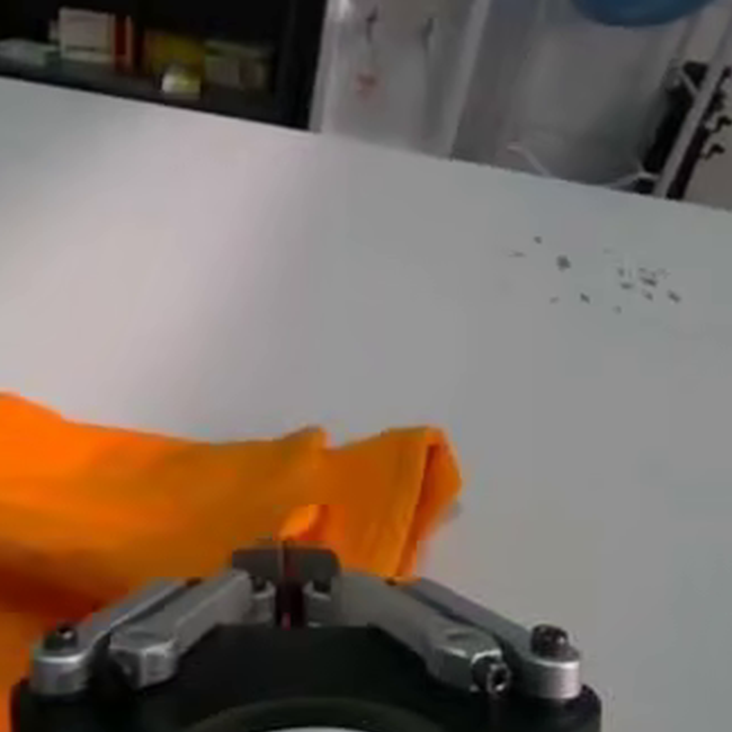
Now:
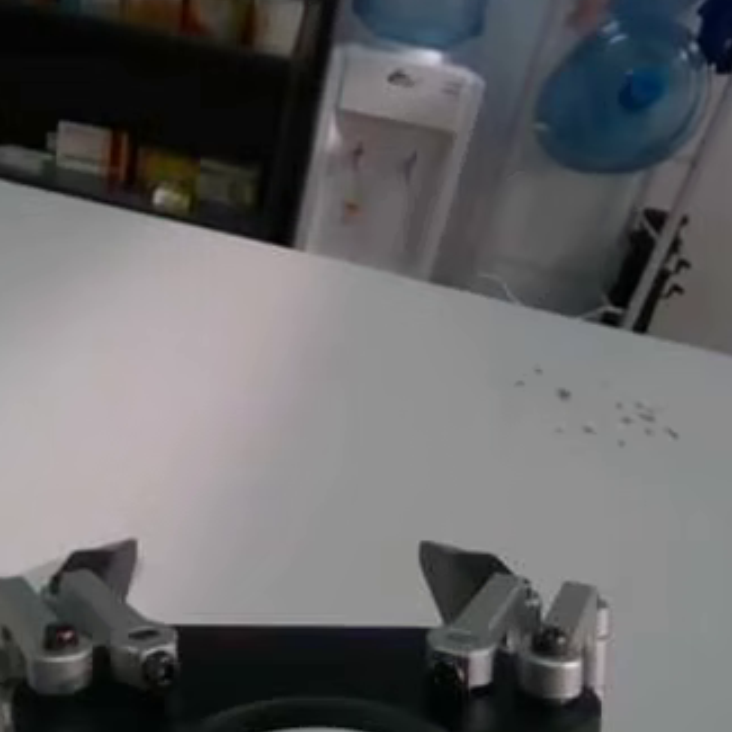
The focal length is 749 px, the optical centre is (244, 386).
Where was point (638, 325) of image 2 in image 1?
[673, 191]
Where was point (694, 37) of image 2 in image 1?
out of view
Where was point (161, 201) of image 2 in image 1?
[170, 88]
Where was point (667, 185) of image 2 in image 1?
[709, 35]
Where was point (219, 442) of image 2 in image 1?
[214, 325]
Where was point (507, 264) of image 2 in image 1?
[535, 133]
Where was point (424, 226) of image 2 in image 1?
[444, 97]
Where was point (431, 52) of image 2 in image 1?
out of view
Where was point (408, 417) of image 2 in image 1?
[404, 292]
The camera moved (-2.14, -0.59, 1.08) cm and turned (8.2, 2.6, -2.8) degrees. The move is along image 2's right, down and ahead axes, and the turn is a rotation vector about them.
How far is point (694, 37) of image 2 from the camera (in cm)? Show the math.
Match in image 1: out of view, so can't triangulate
Depth ≈ 135.8 cm
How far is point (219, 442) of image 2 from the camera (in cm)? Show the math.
Match in image 1: (214, 325)
Lens distortion: small
Corrected for the turn = (214, 325) rotated by (-8.2, -2.6, 2.8) degrees = (180, 430)
Disparity in x = 180 - 219 = -39 px
Pixels from centre = 180 - 244 = -64 px
Depth = (focal length * move right - pixels from centre * move ahead) / disparity = (749 * (-2.14) - (-64) * 1.08) / (-39) = (-1602.86 - (-69.12)) / (-39) = -1533.74 / (-39) = 39.3 cm
